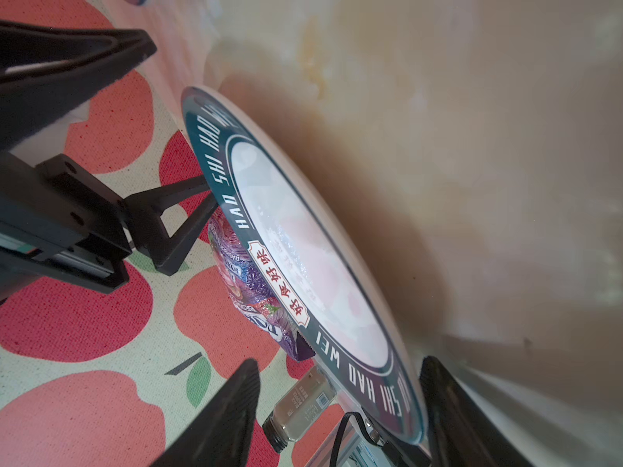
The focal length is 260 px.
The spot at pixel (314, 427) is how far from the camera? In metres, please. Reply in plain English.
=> The spot at pixel (314, 427) appears at a camera distance of 0.515 m.
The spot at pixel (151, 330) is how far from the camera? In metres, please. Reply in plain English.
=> The spot at pixel (151, 330) appears at a camera distance of 0.370 m.
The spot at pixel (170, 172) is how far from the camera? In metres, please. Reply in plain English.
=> The spot at pixel (170, 172) appears at a camera distance of 0.359 m.
